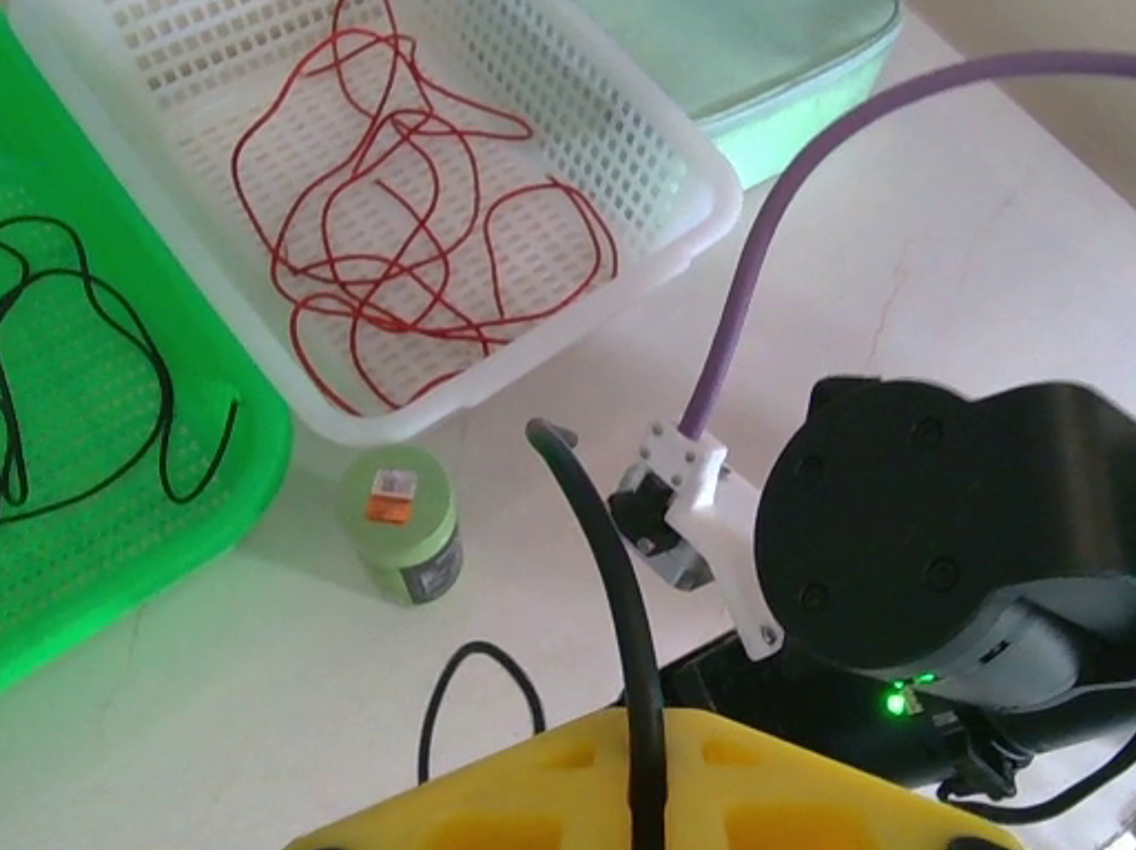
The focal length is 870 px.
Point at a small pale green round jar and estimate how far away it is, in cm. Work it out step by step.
Location: (401, 532)
Endpoints: (351, 539), (456, 513)
Span in the image = sqrt((456 - 351)^2 + (539 - 513)^2) = 108 px
Actual span ≈ 4.5 cm
Distance from the camera = focal length * actual span / span in the image = 870 * 4.5 / 108 = 36.2 cm
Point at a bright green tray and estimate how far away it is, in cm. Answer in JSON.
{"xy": [80, 543], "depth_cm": 44.4}
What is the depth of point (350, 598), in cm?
45.6
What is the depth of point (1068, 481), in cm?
14.1
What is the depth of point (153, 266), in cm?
42.8
